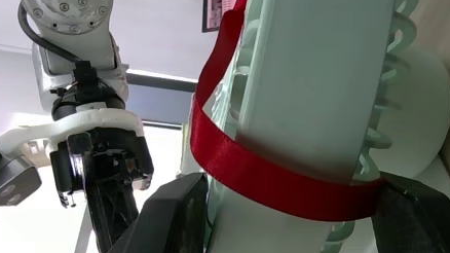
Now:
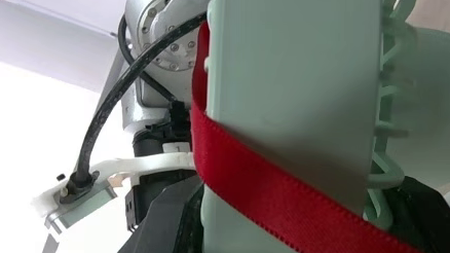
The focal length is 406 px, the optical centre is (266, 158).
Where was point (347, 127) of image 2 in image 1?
moved
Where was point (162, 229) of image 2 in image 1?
on the gripper
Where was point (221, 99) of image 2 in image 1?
moved
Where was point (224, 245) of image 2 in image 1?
moved
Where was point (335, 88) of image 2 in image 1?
moved
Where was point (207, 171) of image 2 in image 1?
on the gripper
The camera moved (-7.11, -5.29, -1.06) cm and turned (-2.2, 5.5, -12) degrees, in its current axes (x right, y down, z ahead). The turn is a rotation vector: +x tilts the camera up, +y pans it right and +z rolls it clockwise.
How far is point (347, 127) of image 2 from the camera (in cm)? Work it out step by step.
In image 1: it moved, so can't triangulate
Depth ≈ 6.1 cm
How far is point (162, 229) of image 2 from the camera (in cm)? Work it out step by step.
In image 1: it moves with the camera, so can't triangulate
Depth ≈ 6.5 cm
